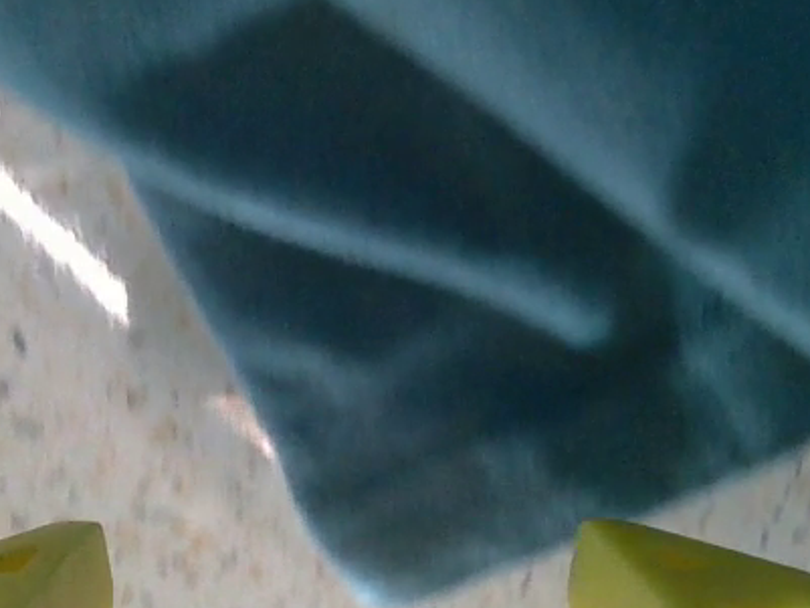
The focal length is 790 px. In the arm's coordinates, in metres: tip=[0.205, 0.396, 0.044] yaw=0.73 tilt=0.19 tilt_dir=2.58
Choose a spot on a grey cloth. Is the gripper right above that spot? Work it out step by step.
Grey cloth: pixel (532, 108)
Going straight down, the gripper lands at: (346, 443)
Offset right in the image ≈ 0.023 m
Offset up in the image ≈ 0.051 m
Image right, in the arm's axes = (cos(yaw), sin(yaw)) = (cos(0.73), sin(0.73)) = (0.745, 0.667)
Image up, in the arm's axes = (-sin(yaw), cos(yaw)) = (-0.667, 0.745)
Move = offset right × image right + offset up × image up = 0.023 × (0.745, 0.667) + 0.051 × (-0.667, 0.745) = (-0.017, 0.053) m
Goal = tip + move = (0.205, 0.396) + (-0.017, 0.053) = (0.188, 0.449) m
Distance to move = √((-0.017)² + 0.053²) = 0.056 m
Lined up (within 0.02 m)? 0.056 ≥ 0.02, so no
